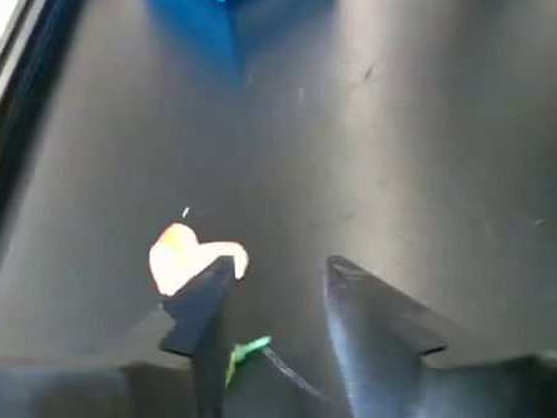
Prompt: Can you tell me whether point (x=26, y=60) or point (x=527, y=225) is closer to the camera?
Response: Point (x=527, y=225)

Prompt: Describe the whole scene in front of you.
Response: I'm looking down at a dark, slightly shiny surface with scratches and small specks on it. A very bright, whitish-pink rounded shape with orange-red edges lies near my left jaw, and a small green piece is between the two dark jaws. A blurry blue object is at the top edge of the view.

Prompt: Estimate the camera's range to the small green pod seen at (x=245, y=351). Round it.
Response: 6 inches

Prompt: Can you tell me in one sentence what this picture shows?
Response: It shows my open gripper above a dark, scuffed surface, with a bright pale object with orange-red edges, a small green piece and something blue at the top.

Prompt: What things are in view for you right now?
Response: I see two dark gripper jaws, a bright whitish-pink object, a small green piece, a blue object and a dark surface.

Prompt: Let me check the distance from point (x=308, y=275) to the whitish-pink bulb seen at (x=193, y=255). Round it.
Response: 2 inches

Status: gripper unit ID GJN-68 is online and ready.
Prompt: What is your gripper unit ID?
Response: My gripper unit ID is GJN-68.

Prompt: Guess how far the whitish-pink bulb seen at (x=193, y=255) is from the lens. Round it.
Response: 7 inches

